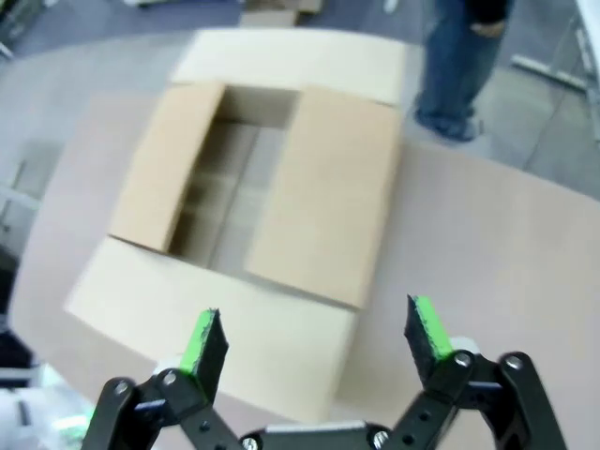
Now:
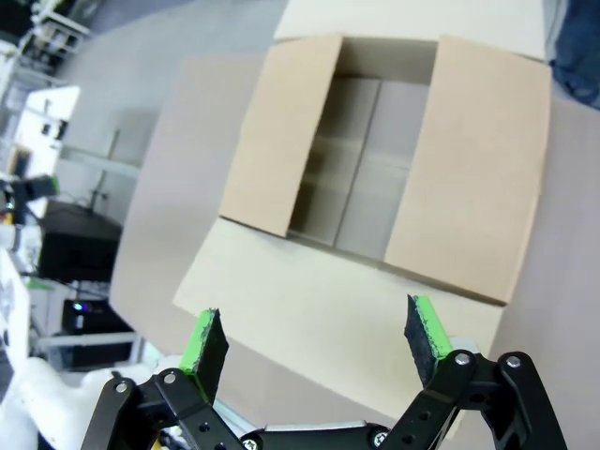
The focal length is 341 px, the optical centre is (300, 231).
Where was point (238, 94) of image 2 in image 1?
[136, 132]
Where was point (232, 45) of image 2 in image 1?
[141, 87]
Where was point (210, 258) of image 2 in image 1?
[99, 272]
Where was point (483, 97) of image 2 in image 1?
[334, 137]
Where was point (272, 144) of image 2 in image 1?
[158, 175]
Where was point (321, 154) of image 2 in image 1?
[201, 188]
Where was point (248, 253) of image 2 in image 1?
[132, 268]
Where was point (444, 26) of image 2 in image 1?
[312, 79]
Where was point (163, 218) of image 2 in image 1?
[60, 244]
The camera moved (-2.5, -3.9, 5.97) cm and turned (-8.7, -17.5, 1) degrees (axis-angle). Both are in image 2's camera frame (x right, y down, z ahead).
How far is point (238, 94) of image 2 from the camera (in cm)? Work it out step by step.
Same point in image 1: (136, 132)
Lens distortion: too large to triangulate
Estimated depth: about 58.0 cm
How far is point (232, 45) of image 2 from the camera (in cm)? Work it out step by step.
Same point in image 1: (141, 87)
Lens distortion: too large to triangulate
Estimated depth: about 167.2 cm
